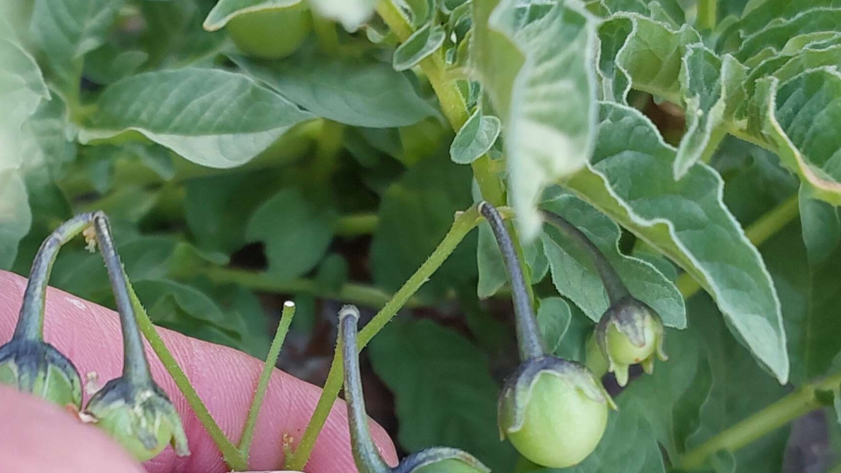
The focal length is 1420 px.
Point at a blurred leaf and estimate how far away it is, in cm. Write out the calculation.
Position in the image: (194, 114)
Endpoints: (97, 108), (303, 119)
Span in the image = √((303 − 97)² + (119 − 108)²) = 206 px
Real span ≈ 2.2 cm
Depth = focal length × real span / span in the image = 1420 × 2.2 / 206 = 15.2 cm
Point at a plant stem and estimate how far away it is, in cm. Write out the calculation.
Position in the image: (374, 329)
Endpoints: (285, 467), (471, 206)
Span in the image = √((471 − 285)² + (467 − 206)²) = 320 px
Real span ≈ 3.0 cm
Depth = focal length × real span / span in the image = 1420 × 3.0 / 320 = 13.3 cm
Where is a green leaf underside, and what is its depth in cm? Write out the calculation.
Position in the image: (685, 225)
Endpoints: (600, 118), (788, 375)
Span in the image = √((788 − 600)² + (375 − 118)²) = 318 px
Real span ≈ 2.4 cm
Depth = focal length × real span / span in the image = 1420 × 2.4 / 318 = 10.7 cm
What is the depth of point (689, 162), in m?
0.104
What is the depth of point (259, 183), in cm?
20.1
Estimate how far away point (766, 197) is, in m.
0.175
